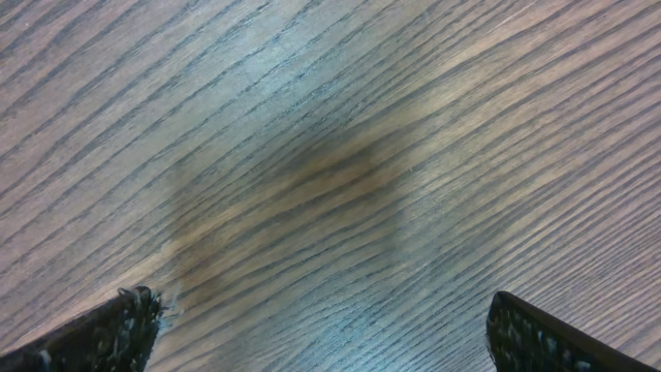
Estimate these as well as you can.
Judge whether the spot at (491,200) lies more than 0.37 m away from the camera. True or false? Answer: false
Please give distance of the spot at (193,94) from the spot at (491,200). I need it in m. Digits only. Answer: 0.137
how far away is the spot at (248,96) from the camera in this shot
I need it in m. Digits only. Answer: 0.139
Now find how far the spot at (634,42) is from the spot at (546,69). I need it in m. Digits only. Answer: 0.041
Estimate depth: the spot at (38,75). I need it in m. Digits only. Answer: 0.133
